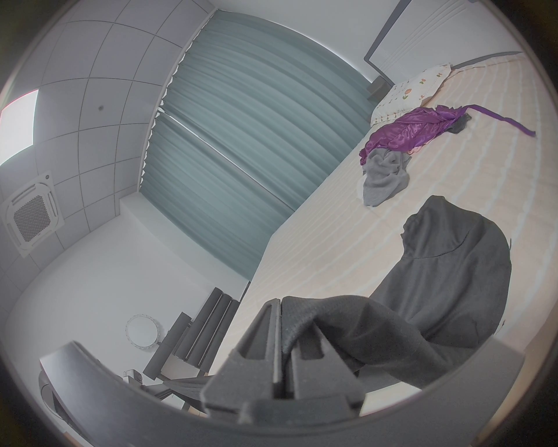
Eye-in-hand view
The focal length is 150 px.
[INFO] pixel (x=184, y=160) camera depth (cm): 185
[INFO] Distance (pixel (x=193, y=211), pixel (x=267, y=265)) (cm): 180
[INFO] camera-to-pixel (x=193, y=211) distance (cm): 223
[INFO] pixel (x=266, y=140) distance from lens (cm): 156
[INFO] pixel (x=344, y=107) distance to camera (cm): 124
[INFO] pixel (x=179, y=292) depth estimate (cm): 202
